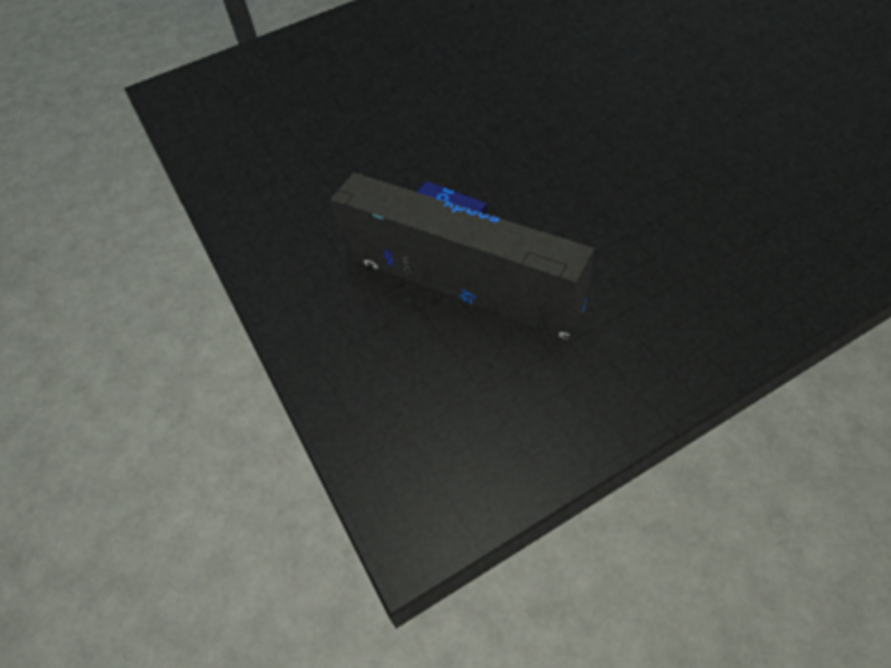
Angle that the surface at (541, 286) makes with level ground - 90 degrees
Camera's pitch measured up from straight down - 36 degrees
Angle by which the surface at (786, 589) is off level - 0 degrees
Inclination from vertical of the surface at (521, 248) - 90 degrees
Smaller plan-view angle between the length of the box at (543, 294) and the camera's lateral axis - 28 degrees
